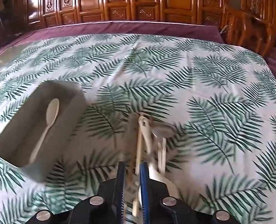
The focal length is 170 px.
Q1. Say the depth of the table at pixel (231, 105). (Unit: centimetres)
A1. 34.8 cm

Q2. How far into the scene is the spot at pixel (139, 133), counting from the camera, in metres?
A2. 0.304 m

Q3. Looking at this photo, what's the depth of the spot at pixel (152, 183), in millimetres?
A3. 93 mm

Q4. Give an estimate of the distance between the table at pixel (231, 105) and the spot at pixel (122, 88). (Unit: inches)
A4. 10.0 in

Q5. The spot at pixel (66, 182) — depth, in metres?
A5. 0.242 m

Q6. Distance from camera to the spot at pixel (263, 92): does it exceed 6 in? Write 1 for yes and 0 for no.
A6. 1

